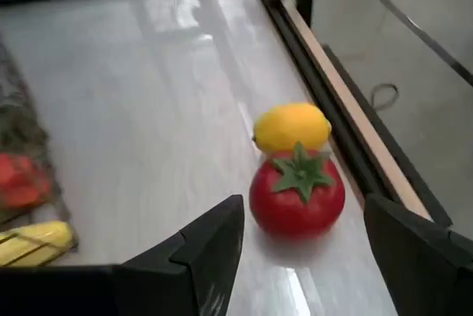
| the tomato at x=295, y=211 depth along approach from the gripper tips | 0.066 m |
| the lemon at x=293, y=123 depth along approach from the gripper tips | 0.139 m |
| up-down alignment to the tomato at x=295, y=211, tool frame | down: 0.041 m |
